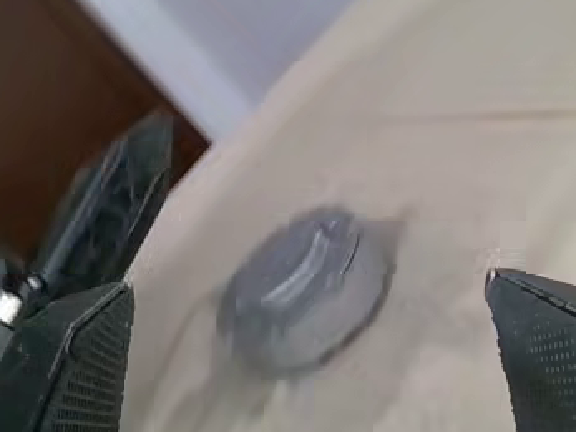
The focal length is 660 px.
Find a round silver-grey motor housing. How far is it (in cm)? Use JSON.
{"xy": [306, 286], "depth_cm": 32.0}
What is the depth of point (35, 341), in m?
0.078
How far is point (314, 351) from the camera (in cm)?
31.6
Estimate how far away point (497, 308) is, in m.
0.102
